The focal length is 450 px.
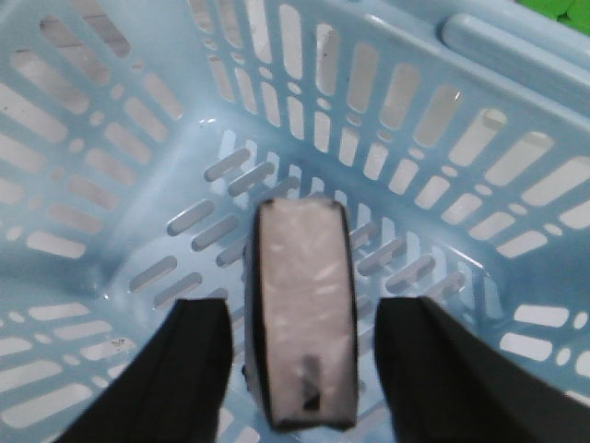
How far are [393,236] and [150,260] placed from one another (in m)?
0.171

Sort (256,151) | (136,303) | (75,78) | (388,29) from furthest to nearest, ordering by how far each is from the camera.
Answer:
(256,151), (136,303), (75,78), (388,29)

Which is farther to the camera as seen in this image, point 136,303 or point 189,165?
point 189,165

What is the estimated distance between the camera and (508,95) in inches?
6.55

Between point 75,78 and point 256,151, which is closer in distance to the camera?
point 75,78

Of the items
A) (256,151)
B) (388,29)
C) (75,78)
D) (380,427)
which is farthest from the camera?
(256,151)

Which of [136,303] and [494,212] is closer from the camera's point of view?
[494,212]

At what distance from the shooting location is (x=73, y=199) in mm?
269

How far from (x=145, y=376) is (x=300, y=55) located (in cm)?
17.5

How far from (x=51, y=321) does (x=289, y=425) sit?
8.15 inches

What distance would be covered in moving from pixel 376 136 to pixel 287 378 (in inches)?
6.80

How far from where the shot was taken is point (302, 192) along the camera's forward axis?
328 mm

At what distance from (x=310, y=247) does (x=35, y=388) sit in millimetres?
172

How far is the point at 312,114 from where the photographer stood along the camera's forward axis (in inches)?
10.55

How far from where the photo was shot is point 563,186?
0.195m

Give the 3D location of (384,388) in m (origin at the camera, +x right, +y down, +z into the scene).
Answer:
(0.021, 0.041, 0.106)

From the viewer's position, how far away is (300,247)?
10.8cm

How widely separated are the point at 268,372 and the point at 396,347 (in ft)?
0.093

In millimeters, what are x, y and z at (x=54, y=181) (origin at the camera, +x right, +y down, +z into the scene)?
(-130, -16, 250)

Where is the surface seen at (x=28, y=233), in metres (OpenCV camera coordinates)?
(-0.143, 0.013, 0.248)

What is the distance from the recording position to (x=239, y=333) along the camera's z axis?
298 mm

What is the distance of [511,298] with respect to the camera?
0.291 meters

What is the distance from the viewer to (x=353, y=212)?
12.69 inches
